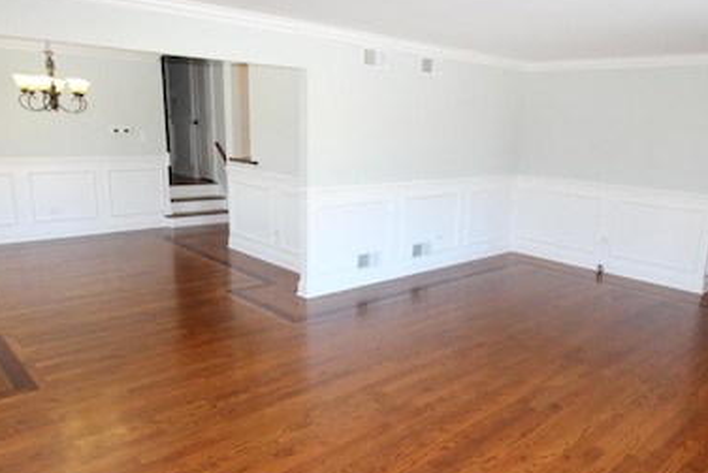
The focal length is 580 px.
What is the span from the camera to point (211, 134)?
10041 mm

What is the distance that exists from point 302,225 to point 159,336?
1681 millimetres

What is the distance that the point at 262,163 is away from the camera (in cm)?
665

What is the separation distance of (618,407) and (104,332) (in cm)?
378

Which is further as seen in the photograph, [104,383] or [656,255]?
[656,255]

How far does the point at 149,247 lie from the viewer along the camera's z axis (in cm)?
734

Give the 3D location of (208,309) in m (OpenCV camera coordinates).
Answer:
(-1.28, 0.66, 5.13)

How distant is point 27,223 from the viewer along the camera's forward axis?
7.53 meters

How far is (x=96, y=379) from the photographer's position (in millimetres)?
3773

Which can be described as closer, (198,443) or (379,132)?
(198,443)

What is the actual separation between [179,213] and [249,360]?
512cm

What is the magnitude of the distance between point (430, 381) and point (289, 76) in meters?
3.60

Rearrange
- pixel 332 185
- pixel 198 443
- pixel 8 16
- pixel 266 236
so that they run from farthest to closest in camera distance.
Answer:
pixel 266 236 > pixel 332 185 > pixel 8 16 > pixel 198 443

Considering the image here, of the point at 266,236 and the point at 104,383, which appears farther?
the point at 266,236

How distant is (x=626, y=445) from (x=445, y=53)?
4364 mm

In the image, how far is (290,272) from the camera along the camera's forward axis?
636 centimetres

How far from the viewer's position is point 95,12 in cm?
388

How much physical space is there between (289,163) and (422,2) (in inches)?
106

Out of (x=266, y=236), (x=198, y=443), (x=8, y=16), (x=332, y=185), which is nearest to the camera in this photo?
(x=198, y=443)

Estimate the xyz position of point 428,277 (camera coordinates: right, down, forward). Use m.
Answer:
(0.83, 0.47, 6.34)

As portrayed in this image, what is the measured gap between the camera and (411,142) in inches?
241

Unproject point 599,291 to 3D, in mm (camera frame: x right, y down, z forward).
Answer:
(2590, 581, 5924)

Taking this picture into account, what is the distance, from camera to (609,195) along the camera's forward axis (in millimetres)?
6575
